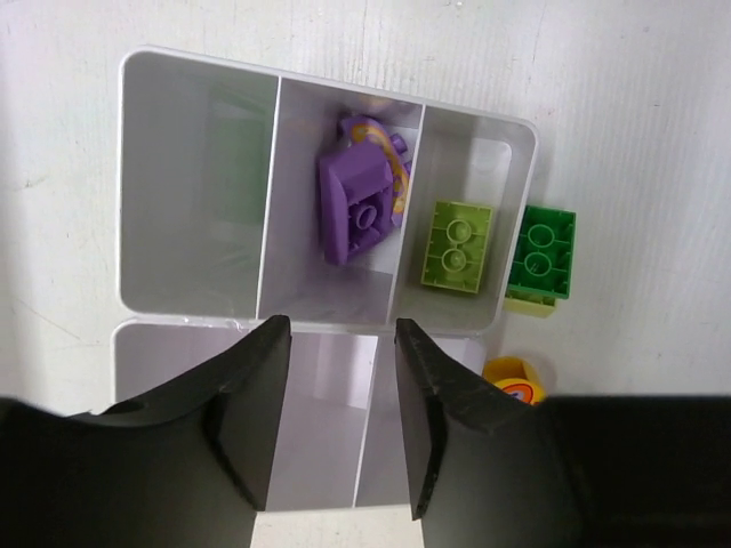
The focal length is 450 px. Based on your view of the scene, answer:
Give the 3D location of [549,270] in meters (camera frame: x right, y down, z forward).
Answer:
(0.095, -0.004, 0.221)

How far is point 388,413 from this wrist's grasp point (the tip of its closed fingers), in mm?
84

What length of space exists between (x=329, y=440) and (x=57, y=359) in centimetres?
24.5

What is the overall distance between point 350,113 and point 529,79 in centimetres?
10.1

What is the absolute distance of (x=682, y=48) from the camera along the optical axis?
0.22 m

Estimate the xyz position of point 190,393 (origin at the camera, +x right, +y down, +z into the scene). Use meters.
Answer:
(-0.031, 0.022, 0.084)

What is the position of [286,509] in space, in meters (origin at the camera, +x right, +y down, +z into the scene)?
(-0.034, 0.110, 0.211)

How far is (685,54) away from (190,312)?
0.27 metres

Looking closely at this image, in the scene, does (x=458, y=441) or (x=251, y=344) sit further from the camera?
(x=251, y=344)

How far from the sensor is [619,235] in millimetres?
249

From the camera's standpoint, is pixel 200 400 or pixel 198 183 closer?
pixel 200 400

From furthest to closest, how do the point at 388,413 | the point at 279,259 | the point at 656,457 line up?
the point at 388,413 → the point at 279,259 → the point at 656,457

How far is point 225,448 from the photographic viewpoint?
0.09 meters

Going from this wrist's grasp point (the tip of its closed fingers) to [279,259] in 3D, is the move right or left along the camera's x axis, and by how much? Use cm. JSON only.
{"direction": "left", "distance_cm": 2.8}

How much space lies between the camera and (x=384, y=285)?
0.25 meters

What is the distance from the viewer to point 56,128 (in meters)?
0.31

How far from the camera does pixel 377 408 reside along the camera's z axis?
0.685ft

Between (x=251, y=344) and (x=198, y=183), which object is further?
(x=198, y=183)

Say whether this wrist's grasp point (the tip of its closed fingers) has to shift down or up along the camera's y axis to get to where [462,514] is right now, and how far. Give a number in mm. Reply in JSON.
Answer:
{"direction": "down", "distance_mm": 19}

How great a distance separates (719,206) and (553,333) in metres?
0.11

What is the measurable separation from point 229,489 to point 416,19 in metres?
0.25

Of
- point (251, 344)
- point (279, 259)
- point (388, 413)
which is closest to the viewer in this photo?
point (251, 344)

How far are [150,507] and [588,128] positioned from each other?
262mm

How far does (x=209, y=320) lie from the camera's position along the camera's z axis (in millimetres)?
177

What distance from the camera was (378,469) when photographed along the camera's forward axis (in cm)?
22.7

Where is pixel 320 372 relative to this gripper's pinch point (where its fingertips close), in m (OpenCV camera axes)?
(-0.019, 0.047, 0.154)

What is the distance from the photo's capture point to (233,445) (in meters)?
0.09
